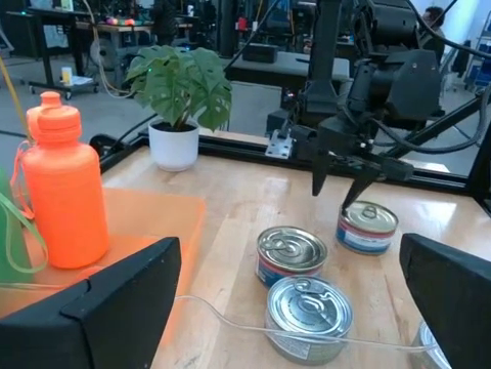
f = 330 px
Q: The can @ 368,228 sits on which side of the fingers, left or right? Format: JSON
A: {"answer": "right"}
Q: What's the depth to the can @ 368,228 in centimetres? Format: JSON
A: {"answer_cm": 45.8}
